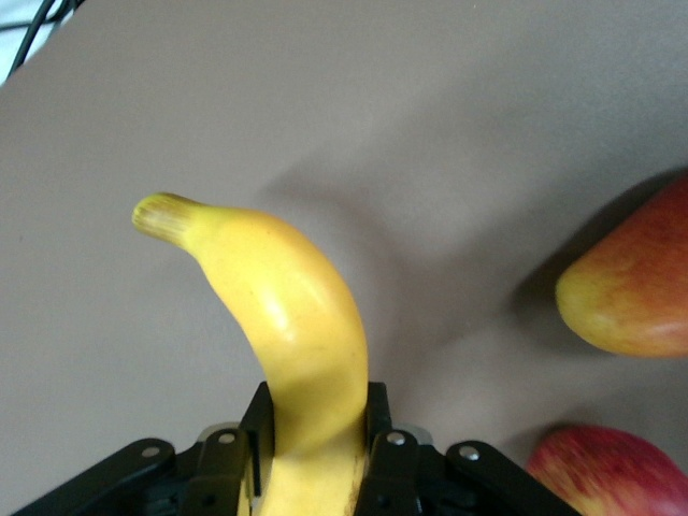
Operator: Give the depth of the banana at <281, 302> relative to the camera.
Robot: 13.2 centimeters
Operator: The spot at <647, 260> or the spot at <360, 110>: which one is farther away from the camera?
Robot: The spot at <360, 110>
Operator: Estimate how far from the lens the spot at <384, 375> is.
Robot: 23.2 centimeters
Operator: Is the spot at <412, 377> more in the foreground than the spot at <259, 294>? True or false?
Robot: False
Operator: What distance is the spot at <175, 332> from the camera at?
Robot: 25.7 centimeters
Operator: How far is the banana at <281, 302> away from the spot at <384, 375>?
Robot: 11.9 centimeters
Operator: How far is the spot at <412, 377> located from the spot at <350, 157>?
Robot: 12.3 centimeters
